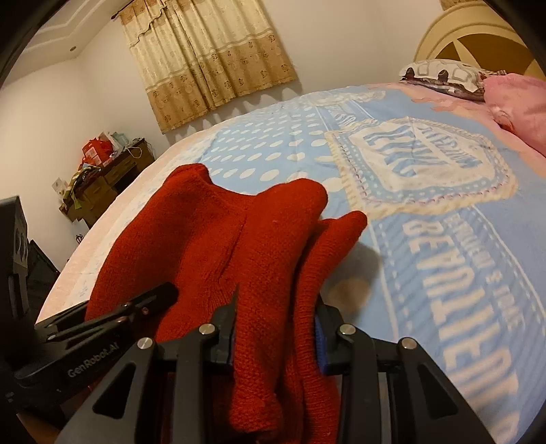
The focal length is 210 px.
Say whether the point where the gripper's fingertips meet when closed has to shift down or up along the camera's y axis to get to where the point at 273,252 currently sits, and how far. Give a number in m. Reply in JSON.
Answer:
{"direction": "up", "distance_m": 0.028}

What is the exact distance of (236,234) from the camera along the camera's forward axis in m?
0.155

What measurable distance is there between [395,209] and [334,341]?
0.160 metres

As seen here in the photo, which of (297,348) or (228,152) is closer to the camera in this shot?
(297,348)

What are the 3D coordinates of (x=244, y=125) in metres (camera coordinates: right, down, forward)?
(-0.117, -0.414, 0.716)

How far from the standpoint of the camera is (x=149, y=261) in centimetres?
14.3

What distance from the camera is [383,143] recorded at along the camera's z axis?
11.25 inches

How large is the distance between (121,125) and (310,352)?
2994 millimetres

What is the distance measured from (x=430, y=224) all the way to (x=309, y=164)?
0.656ft

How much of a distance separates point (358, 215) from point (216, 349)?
12.2 centimetres

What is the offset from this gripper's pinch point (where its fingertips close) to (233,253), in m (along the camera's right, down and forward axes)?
(-0.030, -0.024, 0.014)

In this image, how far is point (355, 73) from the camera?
4.826 ft

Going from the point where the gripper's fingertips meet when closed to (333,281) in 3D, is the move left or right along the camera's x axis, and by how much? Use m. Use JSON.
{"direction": "right", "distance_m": 0.044}

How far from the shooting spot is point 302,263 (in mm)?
109

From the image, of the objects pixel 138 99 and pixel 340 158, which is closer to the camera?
pixel 340 158

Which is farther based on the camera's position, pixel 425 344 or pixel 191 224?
pixel 191 224

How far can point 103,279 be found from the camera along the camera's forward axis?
116mm

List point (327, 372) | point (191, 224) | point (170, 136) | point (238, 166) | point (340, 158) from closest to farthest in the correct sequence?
point (327, 372) < point (191, 224) < point (340, 158) < point (238, 166) < point (170, 136)

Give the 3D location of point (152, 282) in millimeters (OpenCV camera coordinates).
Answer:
(-96, 37, 141)

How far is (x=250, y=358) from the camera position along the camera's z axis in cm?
6.8

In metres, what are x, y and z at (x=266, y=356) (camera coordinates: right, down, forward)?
(-0.003, 0.048, 0.072)

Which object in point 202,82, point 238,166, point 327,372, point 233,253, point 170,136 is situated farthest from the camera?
point 170,136

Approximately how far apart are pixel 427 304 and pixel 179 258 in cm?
18.7

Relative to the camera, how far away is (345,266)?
0.159 metres

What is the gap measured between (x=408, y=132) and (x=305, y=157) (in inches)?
8.12

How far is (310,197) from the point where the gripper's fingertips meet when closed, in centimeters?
7.0

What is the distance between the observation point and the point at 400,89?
24.30 inches
